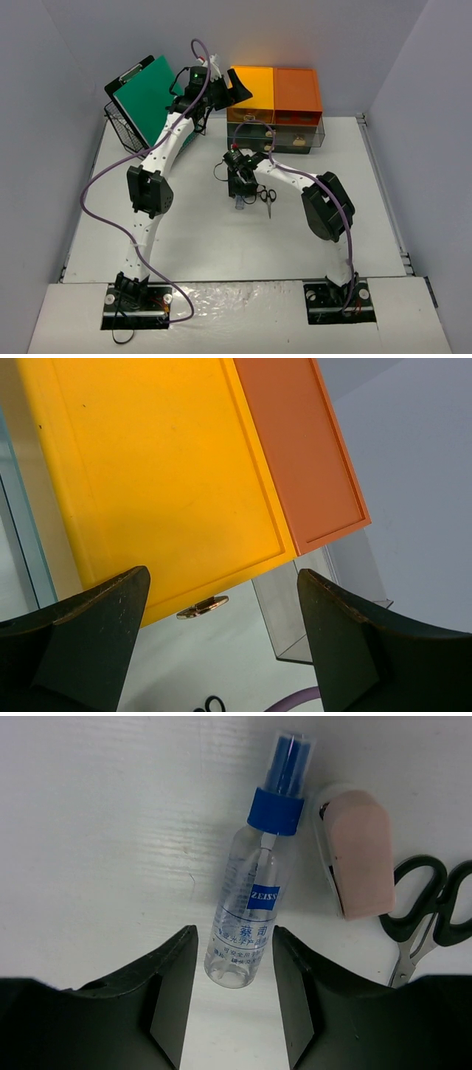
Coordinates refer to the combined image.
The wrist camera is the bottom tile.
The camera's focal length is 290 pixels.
Project the fingertip-to-spray bottle at <251, 900> vector onto the approach axis: how long is it (millimetres)?
Answer:
7 mm
Fingertips to the scissors at <428, 907>, what's the distance (millimetres)?
Answer:
107 mm
What left-right shift would put the TCP in line with the stapler at <361, 864> (millimetres)?
Answer:
52 mm to the right
Lateral shift needed to align the end effector with the spray bottle at <251, 900> (millimetres)?
Answer:
8 mm to the right
